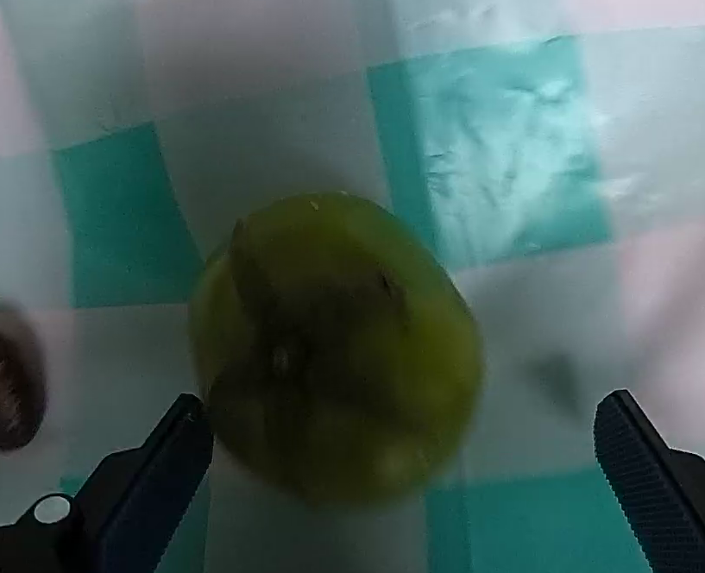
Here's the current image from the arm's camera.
Question: how far between the spot at (330,422) and the spot at (682,83)
Give it in cm. Return JSON.
Answer: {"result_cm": 12.4}

Question: Find which of the spot at (681,301) and the spot at (330,422) lies farther from the camera. Return JSON.
Answer: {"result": "spot at (681,301)"}

Question: How far off is the spot at (120,297) from the spot at (457,520), in cm? Return JSON.
Answer: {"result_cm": 12.2}

Question: How far are the spot at (575,291) and the spot at (613,41) from each other, in cm? Return JSON.
Answer: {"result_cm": 6.7}

Question: Tell me the distance between the camera and the spot at (613,41). Give it in cm. Return JSON.
Answer: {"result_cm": 11.5}

Question: Tell me how far into the scene the spot at (120,297) sits, measured from the camera. Give it in cm. Return JSON.
Answer: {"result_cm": 16.3}

Question: How far back from the lens is the spot at (457,520), in cm? Return JSON.
Answer: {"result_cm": 11.6}

